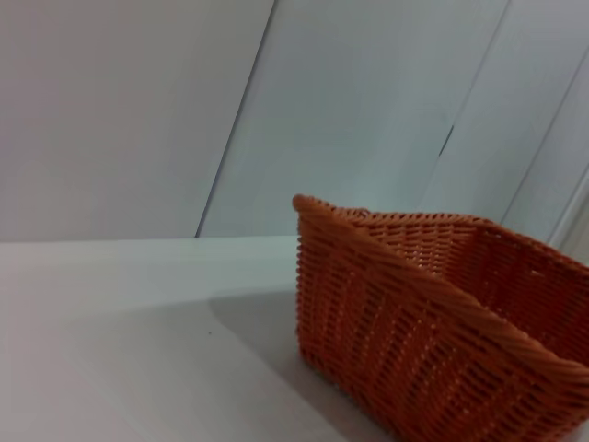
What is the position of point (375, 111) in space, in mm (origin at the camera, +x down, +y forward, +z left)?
(-121, 608, -94)

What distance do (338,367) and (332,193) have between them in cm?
29.3

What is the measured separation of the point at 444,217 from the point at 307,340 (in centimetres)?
20.8

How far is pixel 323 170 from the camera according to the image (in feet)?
1.974

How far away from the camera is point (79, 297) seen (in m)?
0.377

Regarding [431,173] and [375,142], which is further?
[431,173]

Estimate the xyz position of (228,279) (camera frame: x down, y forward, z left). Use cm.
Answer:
(4.9, 48.5, 5.2)

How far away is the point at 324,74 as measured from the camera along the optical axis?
52.3 cm

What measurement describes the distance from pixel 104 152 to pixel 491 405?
311mm

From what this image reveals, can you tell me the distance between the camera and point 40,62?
35.2 cm

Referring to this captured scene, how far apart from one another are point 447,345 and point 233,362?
14.6cm

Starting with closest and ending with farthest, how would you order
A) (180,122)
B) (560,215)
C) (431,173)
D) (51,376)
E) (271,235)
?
1. (51,376)
2. (180,122)
3. (271,235)
4. (431,173)
5. (560,215)

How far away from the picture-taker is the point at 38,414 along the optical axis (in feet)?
0.890

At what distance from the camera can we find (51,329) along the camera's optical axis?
336mm

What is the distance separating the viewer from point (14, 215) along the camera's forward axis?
0.393m

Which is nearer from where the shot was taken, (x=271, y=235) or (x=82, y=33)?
(x=82, y=33)

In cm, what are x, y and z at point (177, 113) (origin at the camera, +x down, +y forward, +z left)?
(-8.6, 44.2, 8.7)

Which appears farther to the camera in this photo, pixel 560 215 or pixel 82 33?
pixel 560 215

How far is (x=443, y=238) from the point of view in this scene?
20.97 inches

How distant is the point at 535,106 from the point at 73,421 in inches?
32.22

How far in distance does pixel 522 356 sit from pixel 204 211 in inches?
13.12

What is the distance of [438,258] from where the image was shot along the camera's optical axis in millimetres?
537

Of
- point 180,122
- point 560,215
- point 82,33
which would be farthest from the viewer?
point 560,215
